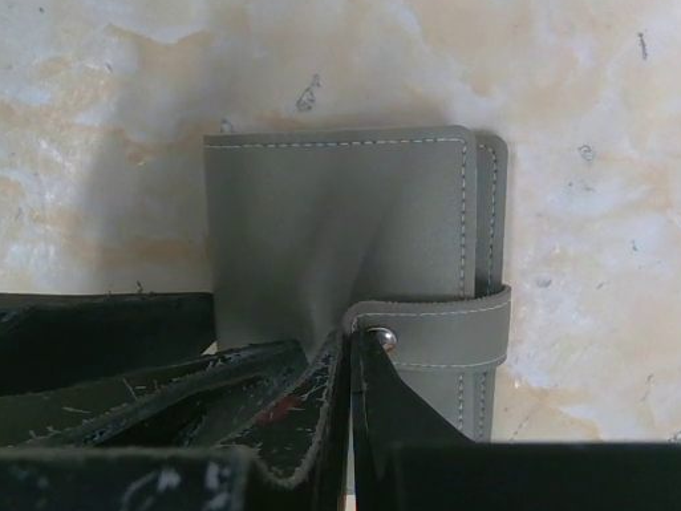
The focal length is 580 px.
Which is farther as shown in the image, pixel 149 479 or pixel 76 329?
pixel 76 329

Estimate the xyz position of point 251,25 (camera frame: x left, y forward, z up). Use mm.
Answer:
(24, 156, 62)

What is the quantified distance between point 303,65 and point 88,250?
83 millimetres

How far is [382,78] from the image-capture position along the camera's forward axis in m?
0.156

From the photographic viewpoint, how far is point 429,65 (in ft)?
0.508

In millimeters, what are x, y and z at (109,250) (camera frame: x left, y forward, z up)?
(68, 173, 2)

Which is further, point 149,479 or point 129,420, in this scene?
point 129,420

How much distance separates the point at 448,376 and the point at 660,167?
0.273 feet

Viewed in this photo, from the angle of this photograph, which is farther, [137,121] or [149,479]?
[137,121]

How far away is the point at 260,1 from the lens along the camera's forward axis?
155 mm

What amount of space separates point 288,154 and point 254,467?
0.127 metres

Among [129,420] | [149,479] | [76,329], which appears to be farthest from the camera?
[76,329]

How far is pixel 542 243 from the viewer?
0.534ft

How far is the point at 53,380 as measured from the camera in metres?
0.137

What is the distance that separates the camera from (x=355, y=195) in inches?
6.11

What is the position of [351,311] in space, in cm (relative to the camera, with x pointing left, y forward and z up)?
(-0.3, 15.4, -1.5)

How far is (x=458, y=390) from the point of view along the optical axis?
0.535ft

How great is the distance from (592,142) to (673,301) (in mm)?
54

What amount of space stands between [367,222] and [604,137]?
70 millimetres

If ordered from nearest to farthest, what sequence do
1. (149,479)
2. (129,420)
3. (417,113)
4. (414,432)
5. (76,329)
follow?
1. (149,479)
2. (414,432)
3. (129,420)
4. (76,329)
5. (417,113)

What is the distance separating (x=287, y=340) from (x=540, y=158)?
87 millimetres

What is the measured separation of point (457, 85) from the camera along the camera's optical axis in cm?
15.5

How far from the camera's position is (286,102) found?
0.525 feet
